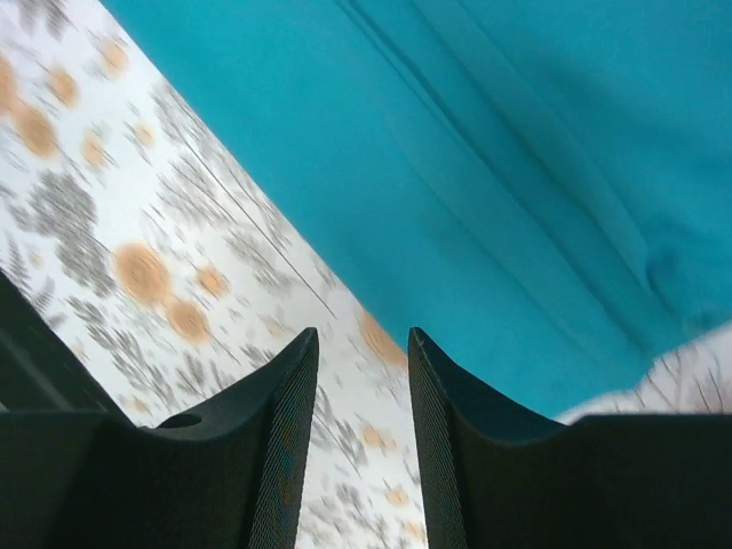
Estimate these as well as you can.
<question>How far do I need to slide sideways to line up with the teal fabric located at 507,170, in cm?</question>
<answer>Probably 6.3 centimeters right.</answer>
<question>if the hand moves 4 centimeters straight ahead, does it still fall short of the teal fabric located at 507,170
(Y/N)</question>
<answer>Y</answer>
